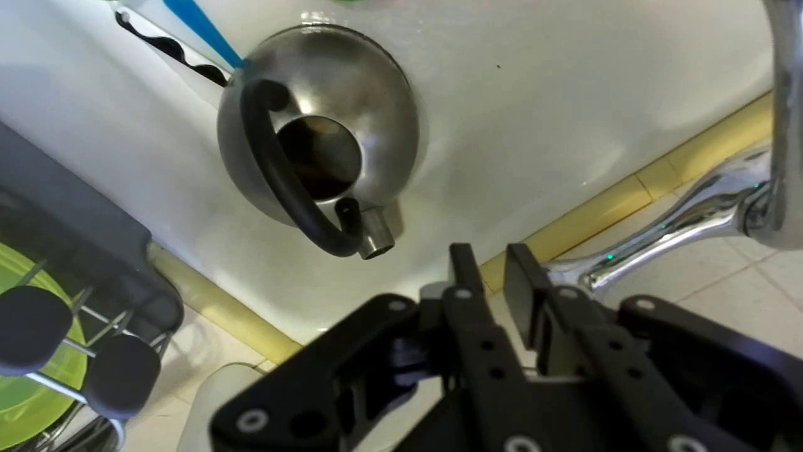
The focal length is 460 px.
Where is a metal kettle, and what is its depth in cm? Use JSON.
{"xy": [319, 86], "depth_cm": 38.5}
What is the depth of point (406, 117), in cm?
43.3
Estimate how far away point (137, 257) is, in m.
0.343
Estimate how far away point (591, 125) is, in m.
0.412
